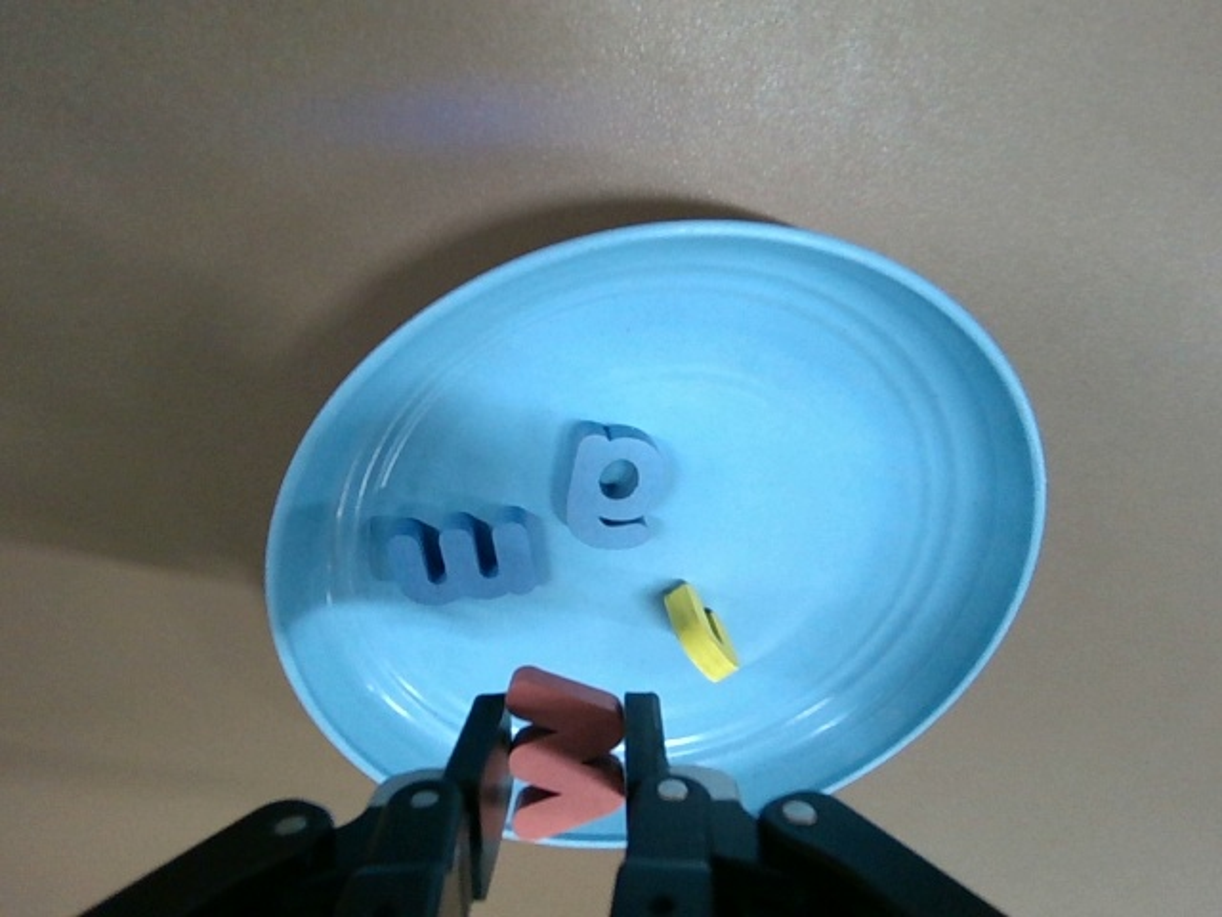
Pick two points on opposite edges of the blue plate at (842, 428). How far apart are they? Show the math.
Physical span ≈ 18.5 cm
Edges: (287, 478), (1039, 539)
Span in the image = √((1039 − 287)² + (539 − 478)²) = 754 px
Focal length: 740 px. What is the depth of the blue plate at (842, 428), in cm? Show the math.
Distance = focal length × physical span / span in the image = 740 × 18.5 / 754 = 18.2 cm
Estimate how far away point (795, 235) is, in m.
0.142
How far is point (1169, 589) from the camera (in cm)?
24.5
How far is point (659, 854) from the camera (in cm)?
9.6
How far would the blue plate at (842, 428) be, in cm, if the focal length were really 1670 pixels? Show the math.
Distance = focal length × physical span / span in the image = 1670 × 18.5 / 754 = 41.0 cm
